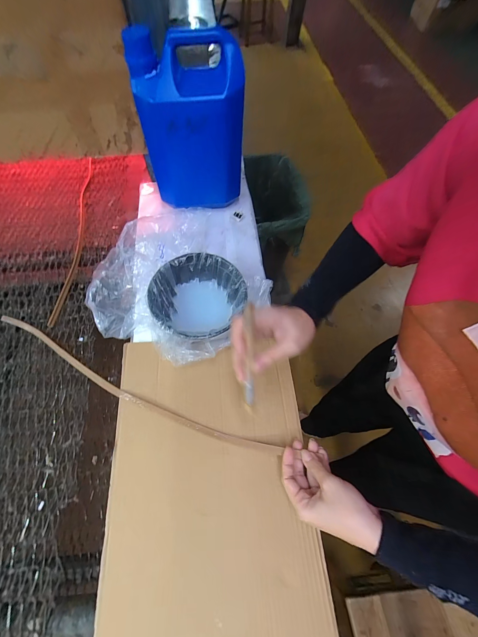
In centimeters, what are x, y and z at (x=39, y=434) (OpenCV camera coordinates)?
(-33.9, 19.8, 39.7)

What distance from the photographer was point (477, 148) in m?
0.218

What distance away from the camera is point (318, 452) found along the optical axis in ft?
1.141

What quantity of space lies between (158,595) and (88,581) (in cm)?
26.2

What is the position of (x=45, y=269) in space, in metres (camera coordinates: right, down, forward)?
(-0.445, -0.108, 0.558)

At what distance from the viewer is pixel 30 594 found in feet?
0.988

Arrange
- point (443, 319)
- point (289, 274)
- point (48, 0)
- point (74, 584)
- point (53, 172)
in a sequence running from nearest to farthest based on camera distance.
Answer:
point (443, 319)
point (48, 0)
point (74, 584)
point (53, 172)
point (289, 274)

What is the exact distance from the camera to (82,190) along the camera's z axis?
2.292 ft

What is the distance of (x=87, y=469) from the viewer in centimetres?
52.6

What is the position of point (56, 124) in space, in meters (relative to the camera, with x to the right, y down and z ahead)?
(-0.369, -0.385, 0.509)

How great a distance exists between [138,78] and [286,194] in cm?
76.6

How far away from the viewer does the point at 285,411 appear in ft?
1.316

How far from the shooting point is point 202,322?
459mm

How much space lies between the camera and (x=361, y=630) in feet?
1.566

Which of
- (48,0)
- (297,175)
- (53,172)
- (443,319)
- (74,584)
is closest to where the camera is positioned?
(443,319)

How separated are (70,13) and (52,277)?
1.421 ft

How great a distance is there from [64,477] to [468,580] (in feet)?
1.634

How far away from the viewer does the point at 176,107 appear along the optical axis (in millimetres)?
428

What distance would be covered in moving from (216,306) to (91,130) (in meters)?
0.454

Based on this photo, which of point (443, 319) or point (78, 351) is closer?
point (443, 319)

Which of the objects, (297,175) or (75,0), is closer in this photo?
(75,0)

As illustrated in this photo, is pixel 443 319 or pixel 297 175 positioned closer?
pixel 443 319

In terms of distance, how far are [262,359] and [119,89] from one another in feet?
1.860
